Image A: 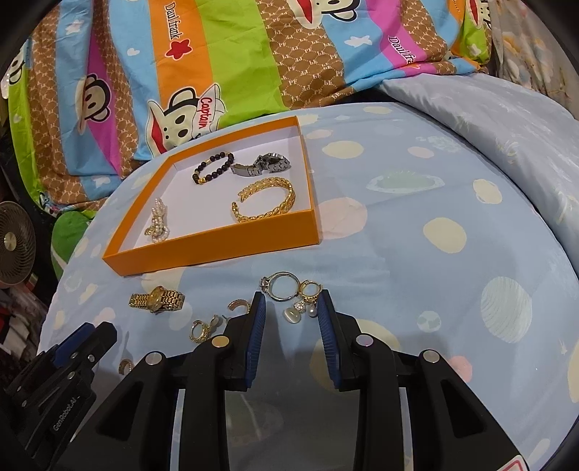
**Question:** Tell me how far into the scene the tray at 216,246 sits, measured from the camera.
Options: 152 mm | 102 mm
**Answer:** 152 mm

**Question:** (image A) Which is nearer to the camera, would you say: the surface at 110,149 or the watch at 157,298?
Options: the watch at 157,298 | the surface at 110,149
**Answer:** the watch at 157,298

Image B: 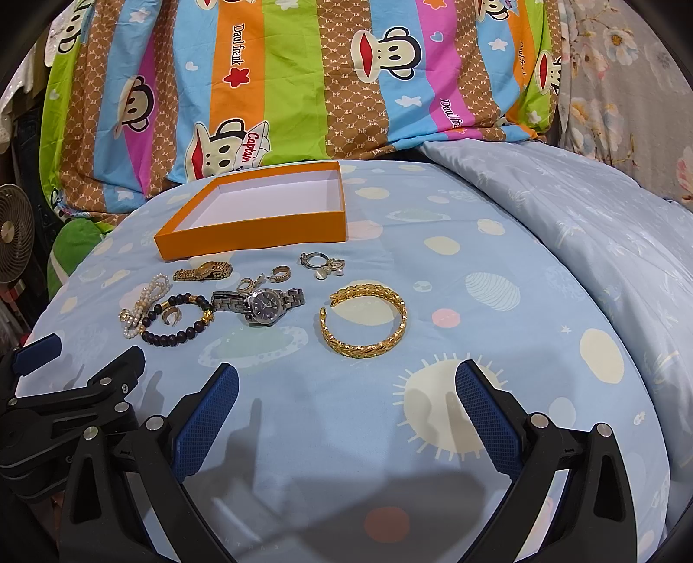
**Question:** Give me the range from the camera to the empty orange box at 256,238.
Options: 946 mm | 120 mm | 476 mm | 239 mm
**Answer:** 239 mm

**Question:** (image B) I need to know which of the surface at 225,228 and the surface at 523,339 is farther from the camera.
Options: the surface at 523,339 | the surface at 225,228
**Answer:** the surface at 225,228

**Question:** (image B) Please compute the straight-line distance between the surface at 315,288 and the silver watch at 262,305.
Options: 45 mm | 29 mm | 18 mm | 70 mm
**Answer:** 45 mm

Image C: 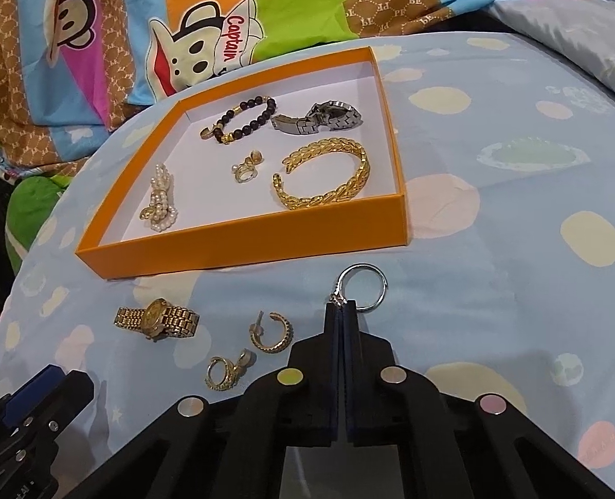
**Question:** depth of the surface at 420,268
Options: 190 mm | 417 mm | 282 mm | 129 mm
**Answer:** 129 mm

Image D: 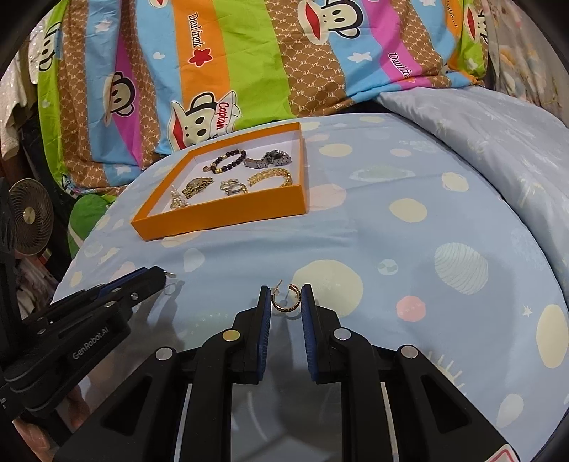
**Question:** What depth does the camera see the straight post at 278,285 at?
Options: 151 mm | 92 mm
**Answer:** 151 mm

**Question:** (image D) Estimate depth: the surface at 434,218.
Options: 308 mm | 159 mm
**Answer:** 159 mm

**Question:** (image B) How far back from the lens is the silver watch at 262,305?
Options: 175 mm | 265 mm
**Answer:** 175 mm

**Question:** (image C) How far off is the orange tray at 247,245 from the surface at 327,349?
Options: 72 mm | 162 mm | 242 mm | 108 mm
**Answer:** 72 mm

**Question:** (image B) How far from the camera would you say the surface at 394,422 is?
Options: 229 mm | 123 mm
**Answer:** 123 mm

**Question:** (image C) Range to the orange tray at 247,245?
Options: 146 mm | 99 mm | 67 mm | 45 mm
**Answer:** 146 mm

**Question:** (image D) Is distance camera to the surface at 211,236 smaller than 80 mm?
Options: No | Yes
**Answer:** No

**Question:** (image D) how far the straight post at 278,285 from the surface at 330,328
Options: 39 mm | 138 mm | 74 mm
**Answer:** 74 mm

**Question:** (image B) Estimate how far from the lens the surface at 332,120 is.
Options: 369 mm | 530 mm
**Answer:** 530 mm

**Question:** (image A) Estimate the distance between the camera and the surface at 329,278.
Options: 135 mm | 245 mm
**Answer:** 135 mm

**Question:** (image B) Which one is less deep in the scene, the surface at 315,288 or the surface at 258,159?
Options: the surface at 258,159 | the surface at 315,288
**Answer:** the surface at 315,288

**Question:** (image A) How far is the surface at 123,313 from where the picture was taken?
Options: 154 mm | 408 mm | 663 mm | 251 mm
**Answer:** 154 mm

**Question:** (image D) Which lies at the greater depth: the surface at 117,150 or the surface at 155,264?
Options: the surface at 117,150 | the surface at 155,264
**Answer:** the surface at 117,150

